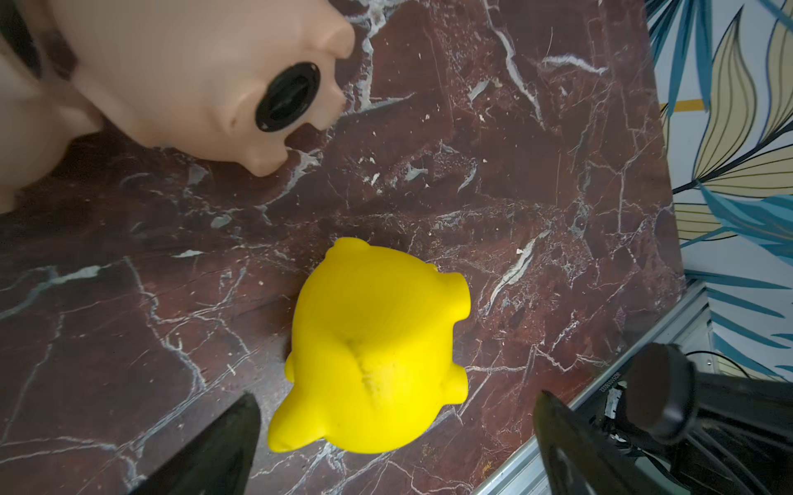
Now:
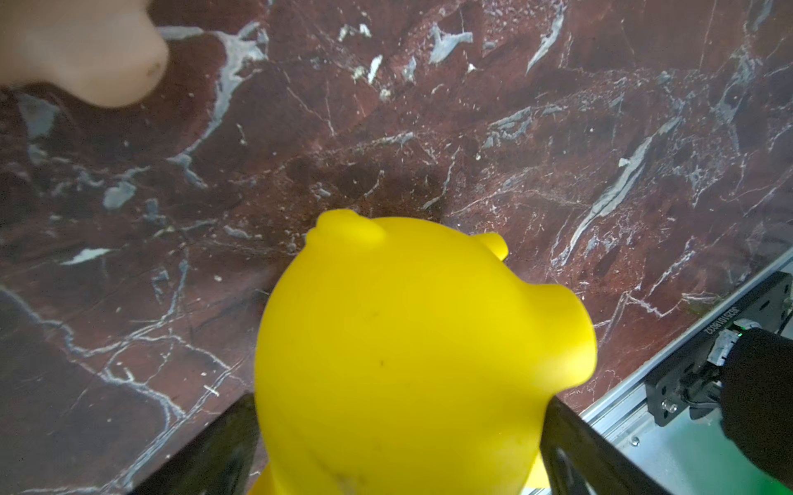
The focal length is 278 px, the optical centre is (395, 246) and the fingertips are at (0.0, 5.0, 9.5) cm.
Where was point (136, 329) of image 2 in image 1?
[198, 309]
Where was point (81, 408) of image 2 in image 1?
[137, 366]
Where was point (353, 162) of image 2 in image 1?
[357, 225]
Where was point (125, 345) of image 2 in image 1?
[187, 320]
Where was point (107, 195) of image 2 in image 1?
[214, 220]
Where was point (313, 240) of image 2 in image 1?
[333, 250]
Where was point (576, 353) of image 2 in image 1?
[464, 308]
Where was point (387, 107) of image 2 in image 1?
[380, 198]
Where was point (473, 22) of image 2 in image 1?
[428, 164]
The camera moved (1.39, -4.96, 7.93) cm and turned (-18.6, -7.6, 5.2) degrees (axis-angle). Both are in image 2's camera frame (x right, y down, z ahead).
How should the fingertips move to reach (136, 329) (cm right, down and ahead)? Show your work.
Match in image 1: (198, 309)
Lens distortion: small
Corrected for the turn = (198, 309) rotated by (18.6, 7.6, -5.2) degrees = (255, 231)
Parallax in x = 255 - 136 = 119 px
Pixels from centre = 255 - 395 = -140 px
Depth = (focal length · move right - pixels from centre · move ahead) / parallax = (278 · 1.39 - (-140) · 7.93) / 119 = (386.42 - (-1110.2)) / 119 = 1496.62 / 119 = 12.6 cm
Right of the camera ≈ -11.8 cm
Down from the camera ≈ 3.5 cm
From the fingertips = (right, down, depth) - fingertips = (-11.8, 3.5, 12.6) - (0.0, 5.0, 9.5) = (-11.8, -1.5, 3.1) cm
Between the fingers? no
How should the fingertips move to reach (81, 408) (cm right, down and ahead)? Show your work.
Match in image 1: (137, 366)
Lens distortion: small
Corrected for the turn = (137, 366) rotated by (18.6, 7.6, -5.2) degrees = (222, 280)
Parallax in x = 222 - 81 = 141 px
Pixels from centre = 222 - 395 = -173 px
Depth = (focal length · move right - pixels from centre · move ahead) / parallax = (278 · 1.39 - (-173) · 7.93) / 141 = (386.42 - (-1371.89)) / 141 = 1758.31 / 141 = 12.5 cm
Right of the camera ≈ -14.2 cm
Down from the camera ≈ 6.9 cm
From the fingertips = (right, down, depth) - fingertips = (-14.2, 6.9, 12.5) - (0.0, 5.0, 9.5) = (-14.2, 1.9, 3.0) cm
Between the fingers? no
